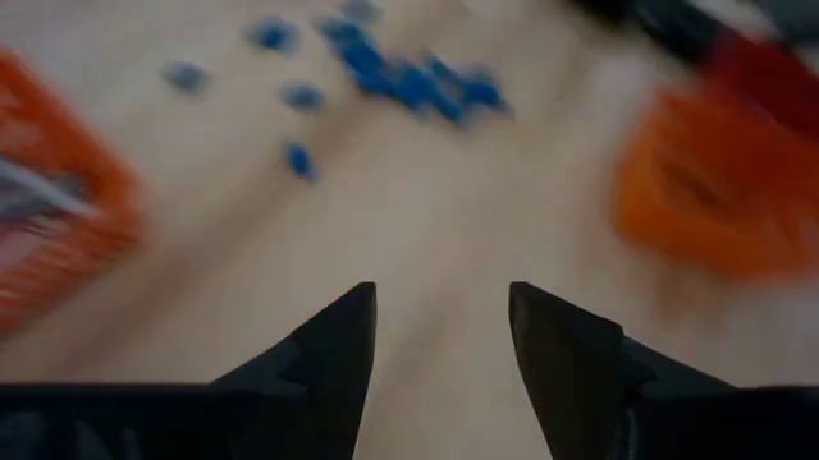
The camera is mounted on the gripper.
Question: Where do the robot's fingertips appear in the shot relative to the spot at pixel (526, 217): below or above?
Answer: below

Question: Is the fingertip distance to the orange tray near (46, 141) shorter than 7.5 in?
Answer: no

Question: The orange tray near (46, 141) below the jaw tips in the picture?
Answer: no

